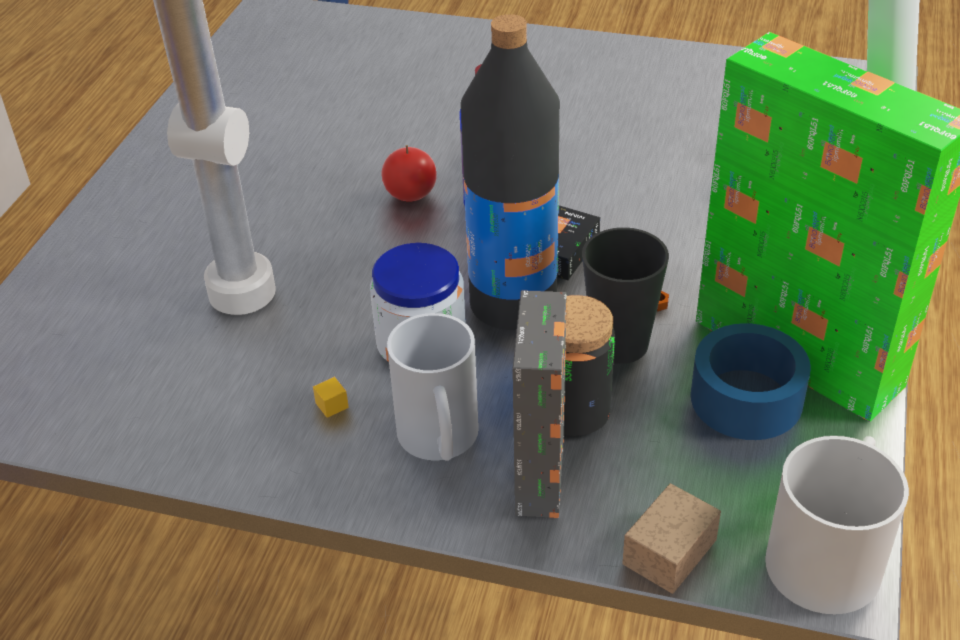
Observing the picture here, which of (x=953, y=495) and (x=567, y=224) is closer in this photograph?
(x=567, y=224)

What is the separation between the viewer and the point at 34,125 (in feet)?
9.867

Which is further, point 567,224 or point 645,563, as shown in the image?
point 567,224

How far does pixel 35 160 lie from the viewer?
9.503 ft

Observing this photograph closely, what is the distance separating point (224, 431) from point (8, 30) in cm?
261.1

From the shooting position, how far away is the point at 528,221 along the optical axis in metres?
1.136

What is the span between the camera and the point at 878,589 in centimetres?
98.0

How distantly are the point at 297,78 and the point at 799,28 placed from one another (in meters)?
2.020

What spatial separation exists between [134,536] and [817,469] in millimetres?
1391

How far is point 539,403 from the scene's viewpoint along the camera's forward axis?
957 mm

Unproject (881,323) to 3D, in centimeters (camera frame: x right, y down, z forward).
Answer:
(33.8, 0.3, 104.9)

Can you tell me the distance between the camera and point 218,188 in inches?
45.67

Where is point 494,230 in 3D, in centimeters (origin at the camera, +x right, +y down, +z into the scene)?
(1.3, -8.2, 114.4)

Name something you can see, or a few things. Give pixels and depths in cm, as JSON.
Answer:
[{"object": "bottle", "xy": [510, 176], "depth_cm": 110.0}, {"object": "cup", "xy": [626, 296], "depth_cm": 111.4}]

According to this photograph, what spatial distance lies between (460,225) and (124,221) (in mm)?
372

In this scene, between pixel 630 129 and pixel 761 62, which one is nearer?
pixel 761 62

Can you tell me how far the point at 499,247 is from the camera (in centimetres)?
115.6

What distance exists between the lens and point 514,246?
1.153 meters
